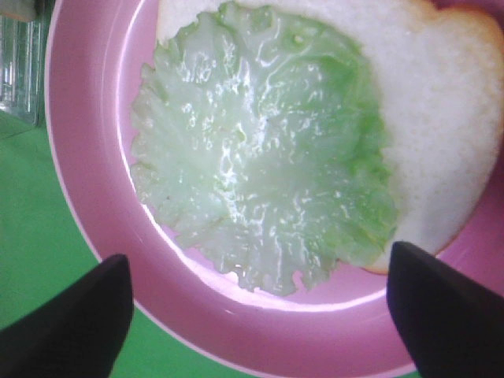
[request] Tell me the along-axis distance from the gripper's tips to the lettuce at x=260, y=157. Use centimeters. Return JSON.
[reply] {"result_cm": 4.4}
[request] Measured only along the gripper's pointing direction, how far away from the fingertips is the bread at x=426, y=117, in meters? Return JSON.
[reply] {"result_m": 0.023}
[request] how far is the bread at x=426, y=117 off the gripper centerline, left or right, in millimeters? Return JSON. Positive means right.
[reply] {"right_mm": 56}
